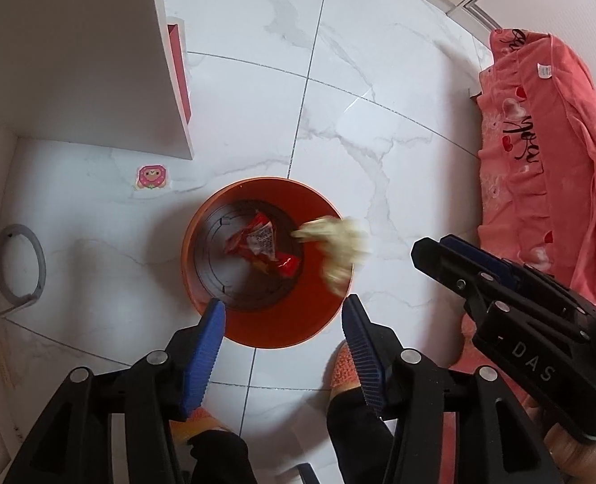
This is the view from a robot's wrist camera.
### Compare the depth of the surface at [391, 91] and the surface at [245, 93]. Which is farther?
The surface at [391, 91].

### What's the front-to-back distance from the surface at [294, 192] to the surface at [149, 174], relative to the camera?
13.5 cm.

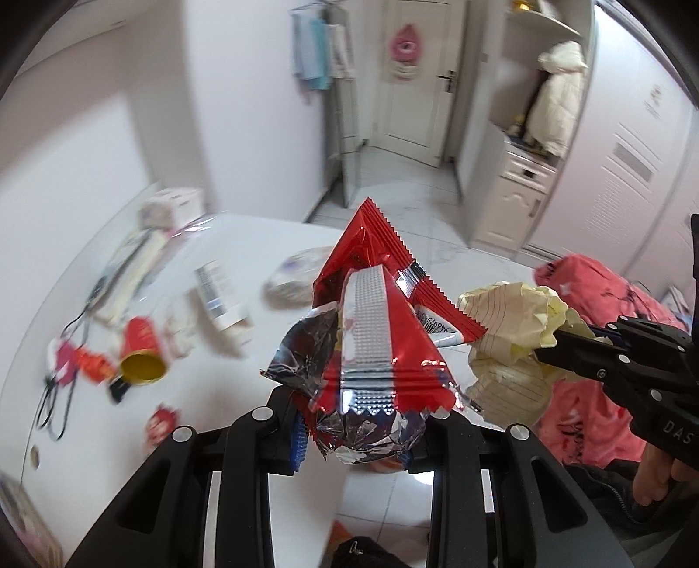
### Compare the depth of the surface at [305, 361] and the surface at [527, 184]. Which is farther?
The surface at [527, 184].

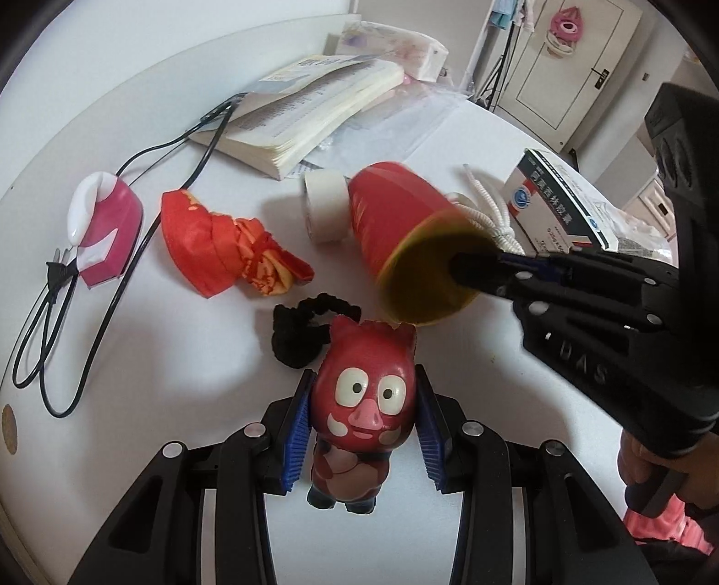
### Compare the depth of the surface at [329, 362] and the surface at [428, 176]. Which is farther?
The surface at [428, 176].

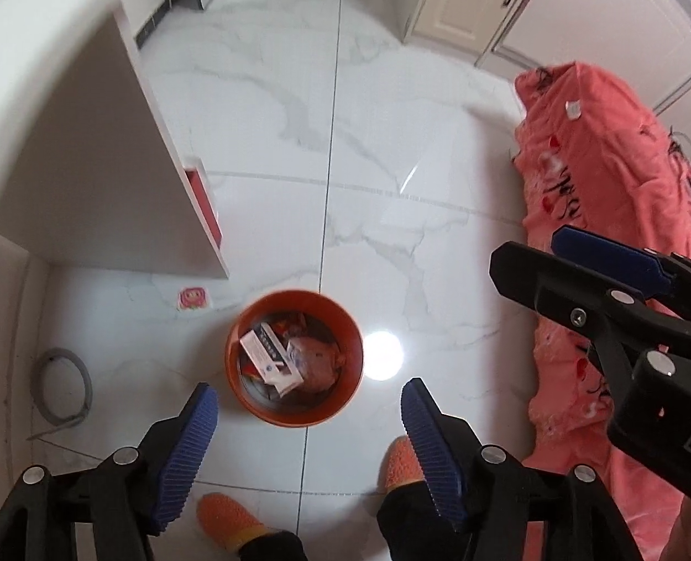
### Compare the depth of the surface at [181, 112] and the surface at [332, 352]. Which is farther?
The surface at [181, 112].

